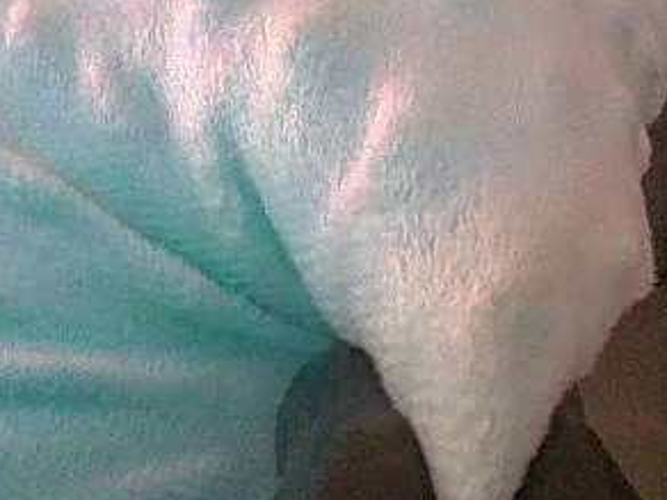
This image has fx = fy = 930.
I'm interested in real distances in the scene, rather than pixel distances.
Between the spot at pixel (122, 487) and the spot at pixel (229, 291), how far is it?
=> About 2.4 cm.
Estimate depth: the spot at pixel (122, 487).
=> About 9.5 cm.
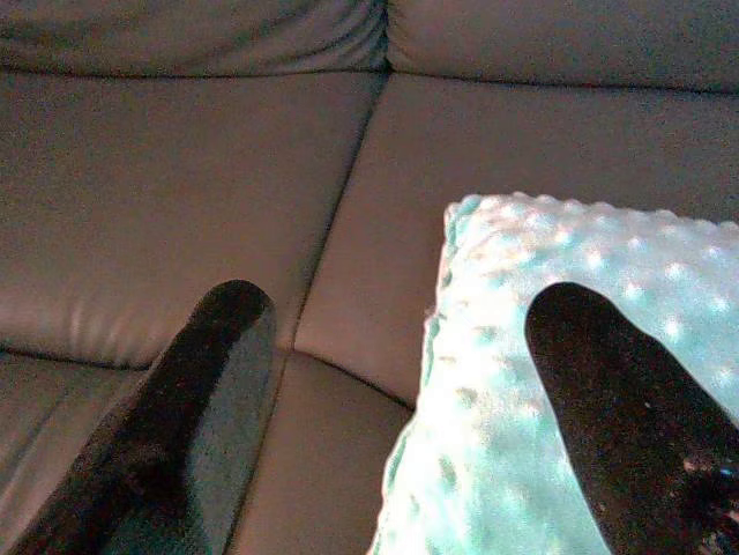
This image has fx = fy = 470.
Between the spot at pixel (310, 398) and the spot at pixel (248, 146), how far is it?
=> About 20.8 cm.
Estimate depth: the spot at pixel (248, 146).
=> About 36.5 cm.
